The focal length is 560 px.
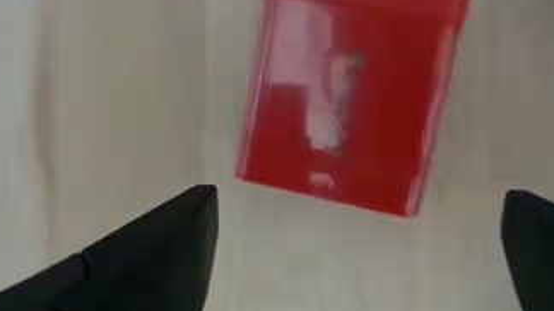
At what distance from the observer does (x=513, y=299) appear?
0.15m

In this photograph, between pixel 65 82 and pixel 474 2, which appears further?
pixel 65 82

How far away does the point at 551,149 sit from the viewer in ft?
0.46

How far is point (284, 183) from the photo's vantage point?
125 millimetres

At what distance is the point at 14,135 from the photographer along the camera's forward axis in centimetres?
16.9

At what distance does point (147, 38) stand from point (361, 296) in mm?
94

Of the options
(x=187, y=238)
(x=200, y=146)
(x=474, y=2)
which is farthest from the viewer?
(x=200, y=146)

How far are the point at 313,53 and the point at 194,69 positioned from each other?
1.85 inches

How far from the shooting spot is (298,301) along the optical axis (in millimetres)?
162

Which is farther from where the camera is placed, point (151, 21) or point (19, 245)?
point (19, 245)

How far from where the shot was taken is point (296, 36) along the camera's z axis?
0.394 ft

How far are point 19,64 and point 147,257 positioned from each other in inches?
4.45

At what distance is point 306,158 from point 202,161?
1.80 inches

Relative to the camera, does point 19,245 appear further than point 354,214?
Yes

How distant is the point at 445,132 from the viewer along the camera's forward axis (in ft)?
0.48

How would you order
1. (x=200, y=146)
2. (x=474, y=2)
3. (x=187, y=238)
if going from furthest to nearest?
(x=200, y=146)
(x=474, y=2)
(x=187, y=238)

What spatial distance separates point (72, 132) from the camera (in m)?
0.17

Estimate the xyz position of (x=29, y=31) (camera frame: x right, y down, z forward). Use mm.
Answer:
(-72, -36, 162)

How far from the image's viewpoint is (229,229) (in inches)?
6.37

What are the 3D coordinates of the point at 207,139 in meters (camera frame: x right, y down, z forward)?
(-0.019, -0.005, 0.158)

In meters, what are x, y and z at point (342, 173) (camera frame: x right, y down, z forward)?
(0.015, 0.004, 0.122)

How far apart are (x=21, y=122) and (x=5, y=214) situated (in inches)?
1.16

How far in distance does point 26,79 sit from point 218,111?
2.32 inches
